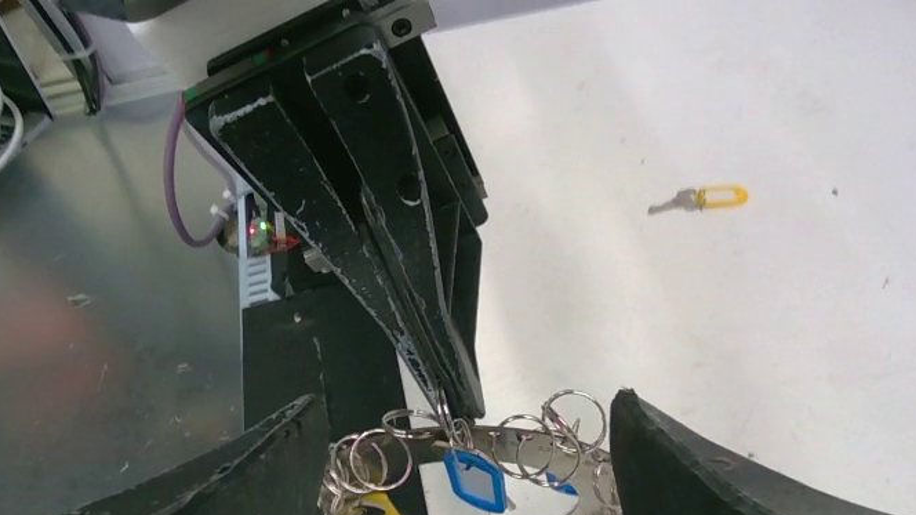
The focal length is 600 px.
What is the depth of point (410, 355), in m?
0.19
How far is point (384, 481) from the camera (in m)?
0.22
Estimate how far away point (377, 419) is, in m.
0.46
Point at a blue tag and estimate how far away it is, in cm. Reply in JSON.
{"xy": [473, 475], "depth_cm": 20.9}
